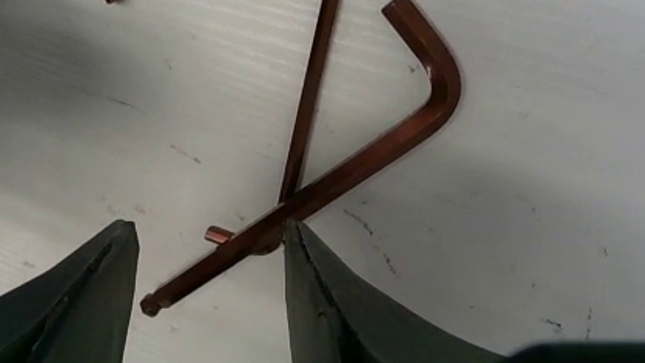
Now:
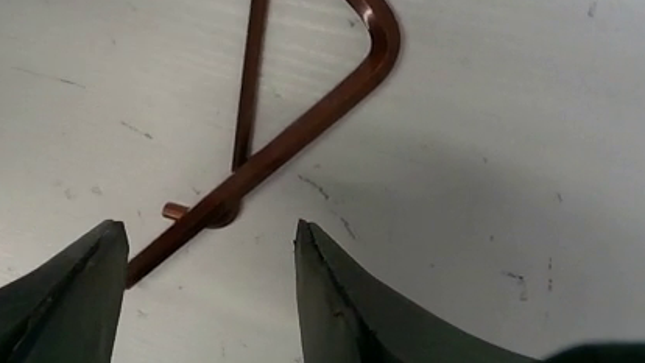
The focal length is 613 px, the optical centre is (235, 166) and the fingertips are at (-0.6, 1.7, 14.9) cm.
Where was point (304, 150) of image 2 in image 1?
[353, 188]
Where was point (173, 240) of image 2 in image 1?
[216, 265]
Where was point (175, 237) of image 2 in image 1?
[218, 262]
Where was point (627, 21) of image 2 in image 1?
out of view
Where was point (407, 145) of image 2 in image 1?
[457, 190]
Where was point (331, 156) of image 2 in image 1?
[379, 194]
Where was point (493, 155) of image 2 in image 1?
[542, 205]
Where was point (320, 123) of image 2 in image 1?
[372, 164]
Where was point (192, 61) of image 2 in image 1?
[248, 92]
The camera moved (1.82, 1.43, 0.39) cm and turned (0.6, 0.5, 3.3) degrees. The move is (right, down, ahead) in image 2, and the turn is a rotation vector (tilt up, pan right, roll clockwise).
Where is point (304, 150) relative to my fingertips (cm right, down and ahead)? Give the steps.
Match in image 1: (353, 188)
Lens distortion: small
With the camera's turn undone = (353, 188) rotated by (-0.6, -0.5, -3.3) degrees = (349, 188)
Shift in x = 349 - 304 = 45 px
Pixels from centre = 349 - 235 = 114 px
Depth = (focal length * move right - pixels from centre * move ahead) / shift = (613 * 1.82 - 114 * 0.39) / 45 = (1115.66 - 44.46) / 45 = 1071.2 / 45 = 23.8 cm
Right of the camera = (x - centre x) * depth / focal length = (304 - 235) * 23.8 / 613 = 2.7 cm
Down from the camera = (y - centre y) * depth / focal length = (150 - 166) * 23.8 / 613 = -0.6 cm
Offset = (right, down, depth) - fingertips = (2.7, -0.6, 23.8) - (-0.6, 1.7, 14.9) = (3.3, -2.3, 8.9) cm
Between the fingers? no
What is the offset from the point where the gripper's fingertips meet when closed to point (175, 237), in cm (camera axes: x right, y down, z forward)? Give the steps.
Match in image 1: (218, 262)
Lens distortion: small
With the camera's turn undone = (218, 262) rotated by (-0.6, -0.5, -3.3) degrees = (218, 270)
Shift in x = 218 - 175 = 43 px
Pixels from centre = 218 - 235 = -17 px
Depth = (focal length * move right - pixels from centre * move ahead) / shift = (613 * 1.82 - (-17) * 0.39) / 43 = (1115.66 - (-6.63)) / 43 = 1122.29 / 43 = 26.1 cm
Right of the camera = (x - centre x) * depth / focal length = (175 - 235) * 26.1 / 613 = -2.6 cm
Down from the camera = (y - centre y) * depth / focal length = (237 - 166) * 26.1 / 613 = 3.0 cm
Offset = (right, down, depth) - fingertips = (-2.6, 3.0, 26.1) - (-0.6, 1.7, 14.9) = (-2.0, 1.3, 11.2) cm
Between the fingers? no
